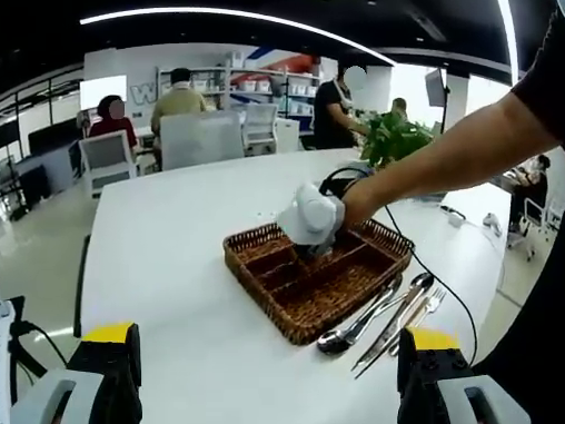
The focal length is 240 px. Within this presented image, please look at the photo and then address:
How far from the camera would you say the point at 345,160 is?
4.142ft

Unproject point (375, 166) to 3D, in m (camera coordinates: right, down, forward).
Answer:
(0.370, -0.180, 0.872)

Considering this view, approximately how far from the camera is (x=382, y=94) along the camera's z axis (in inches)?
194.66

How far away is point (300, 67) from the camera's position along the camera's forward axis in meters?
4.591

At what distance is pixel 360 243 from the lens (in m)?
0.485

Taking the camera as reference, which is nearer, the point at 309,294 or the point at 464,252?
the point at 309,294

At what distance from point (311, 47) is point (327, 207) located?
5.542m

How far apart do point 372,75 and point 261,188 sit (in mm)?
5905

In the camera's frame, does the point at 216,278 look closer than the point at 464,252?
Yes

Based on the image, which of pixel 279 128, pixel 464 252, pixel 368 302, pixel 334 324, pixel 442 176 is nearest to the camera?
pixel 442 176

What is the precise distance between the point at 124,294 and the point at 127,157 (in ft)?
5.334

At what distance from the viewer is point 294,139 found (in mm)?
2985

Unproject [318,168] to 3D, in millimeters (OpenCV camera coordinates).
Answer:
(171, -204, 1089)

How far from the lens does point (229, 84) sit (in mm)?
4046

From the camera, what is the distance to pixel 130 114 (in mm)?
3411

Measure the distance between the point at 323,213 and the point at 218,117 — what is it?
3.622 ft

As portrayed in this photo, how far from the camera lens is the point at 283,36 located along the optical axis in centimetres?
399.4

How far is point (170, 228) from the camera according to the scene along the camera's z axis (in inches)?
21.85

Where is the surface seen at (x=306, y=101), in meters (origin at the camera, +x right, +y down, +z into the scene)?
(0.522, -2.317, 4.565)

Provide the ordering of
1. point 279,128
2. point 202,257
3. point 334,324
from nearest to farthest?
point 334,324, point 202,257, point 279,128

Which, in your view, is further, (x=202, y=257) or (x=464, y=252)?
(x=464, y=252)

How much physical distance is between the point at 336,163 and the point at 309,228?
0.987 metres

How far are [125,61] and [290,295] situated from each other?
16.042 ft
